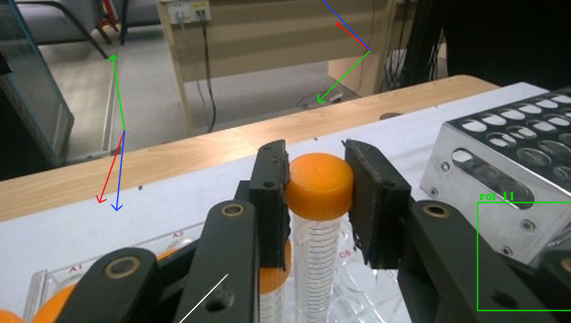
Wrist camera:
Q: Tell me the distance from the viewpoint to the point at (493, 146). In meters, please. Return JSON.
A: {"value_m": 0.214}
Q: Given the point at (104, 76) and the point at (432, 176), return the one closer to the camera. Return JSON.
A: {"value": "point at (432, 176)"}
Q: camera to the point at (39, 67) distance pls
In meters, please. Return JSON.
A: {"value_m": 1.354}
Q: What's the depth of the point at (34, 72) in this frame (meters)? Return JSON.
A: {"value_m": 1.285}
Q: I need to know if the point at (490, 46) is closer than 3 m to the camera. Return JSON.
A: {"value": true}
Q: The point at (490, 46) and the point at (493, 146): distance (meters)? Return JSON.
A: {"value_m": 1.166}
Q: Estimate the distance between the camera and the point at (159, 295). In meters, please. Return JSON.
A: {"value_m": 0.061}
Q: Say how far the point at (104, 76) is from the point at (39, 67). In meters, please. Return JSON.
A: {"value_m": 1.167}
